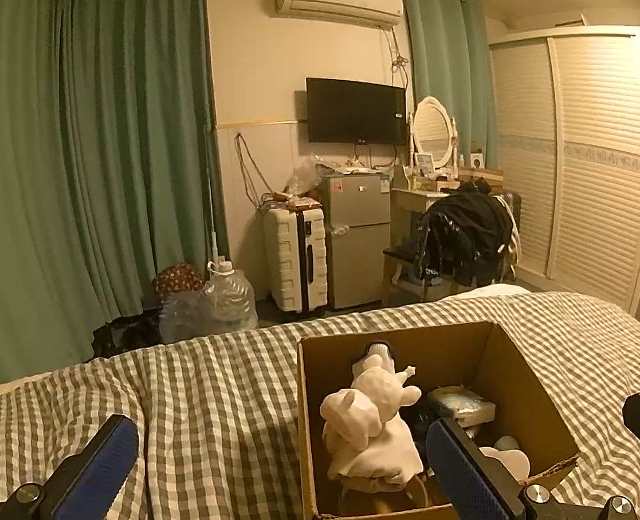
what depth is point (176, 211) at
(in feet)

6.8 feet

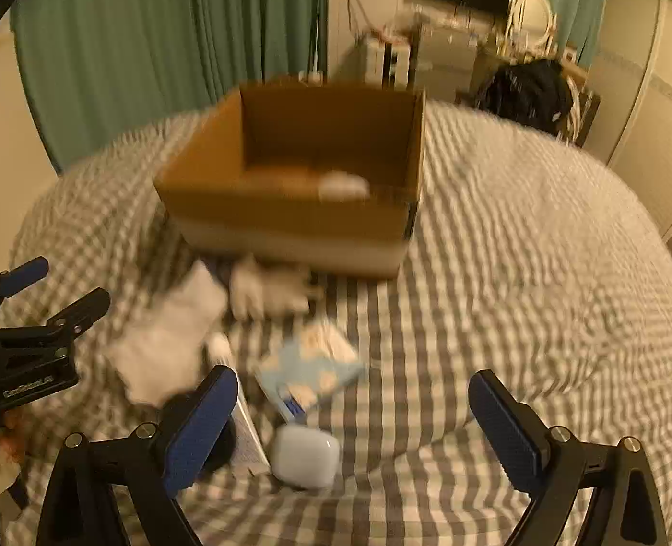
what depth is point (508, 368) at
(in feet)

0.7 feet

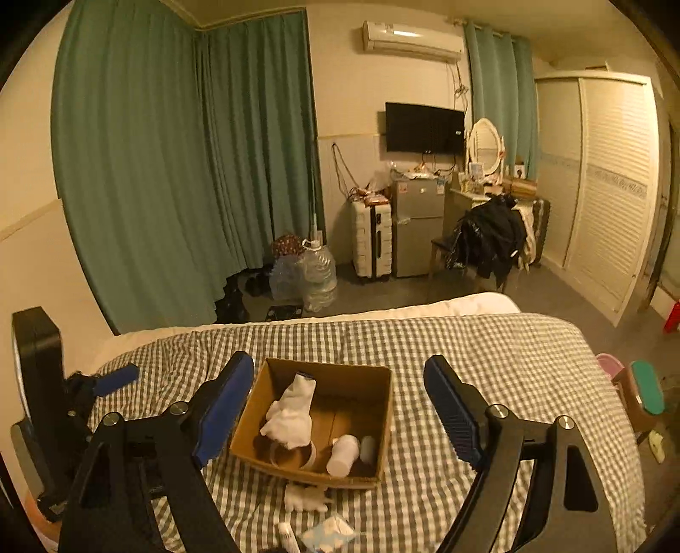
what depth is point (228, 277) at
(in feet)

7.2 feet

